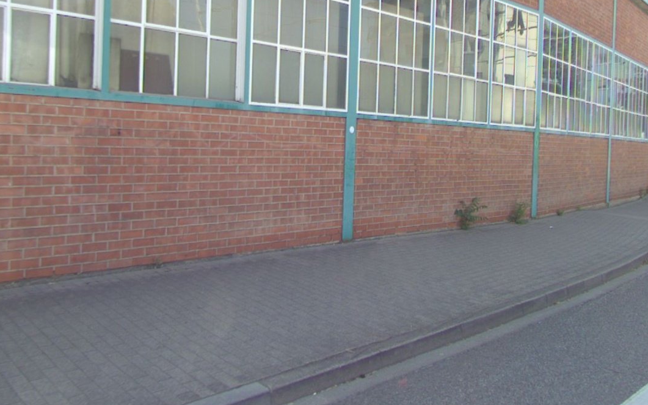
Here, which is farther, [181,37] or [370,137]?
[370,137]

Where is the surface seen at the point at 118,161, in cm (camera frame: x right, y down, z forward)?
(-186, -35, 530)

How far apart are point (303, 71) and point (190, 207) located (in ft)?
9.14

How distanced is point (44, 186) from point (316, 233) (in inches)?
130

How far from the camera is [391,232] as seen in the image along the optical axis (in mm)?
8326

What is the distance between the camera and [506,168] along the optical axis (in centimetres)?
1043

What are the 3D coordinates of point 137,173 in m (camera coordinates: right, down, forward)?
(-1.73, -0.25, 5.48)

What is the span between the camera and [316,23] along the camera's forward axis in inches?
313

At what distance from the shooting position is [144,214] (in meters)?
5.55

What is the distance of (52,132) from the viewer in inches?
191

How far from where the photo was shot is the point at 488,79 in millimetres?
9797

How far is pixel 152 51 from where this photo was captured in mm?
5714

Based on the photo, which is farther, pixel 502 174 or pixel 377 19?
pixel 502 174

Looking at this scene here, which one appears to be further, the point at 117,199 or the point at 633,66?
the point at 633,66

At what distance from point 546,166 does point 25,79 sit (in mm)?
9427

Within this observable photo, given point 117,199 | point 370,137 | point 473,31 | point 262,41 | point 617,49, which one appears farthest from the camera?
point 617,49

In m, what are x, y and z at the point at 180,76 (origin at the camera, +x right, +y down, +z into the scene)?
(-1.60, -1.35, 6.57)

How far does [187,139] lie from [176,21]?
1.25 meters

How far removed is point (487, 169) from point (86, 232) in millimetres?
6781

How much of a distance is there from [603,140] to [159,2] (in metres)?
11.8

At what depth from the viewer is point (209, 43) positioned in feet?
19.9

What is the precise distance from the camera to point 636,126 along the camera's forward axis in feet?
55.3

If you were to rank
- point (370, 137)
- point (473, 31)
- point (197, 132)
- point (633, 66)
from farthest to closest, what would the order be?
point (633, 66), point (473, 31), point (370, 137), point (197, 132)
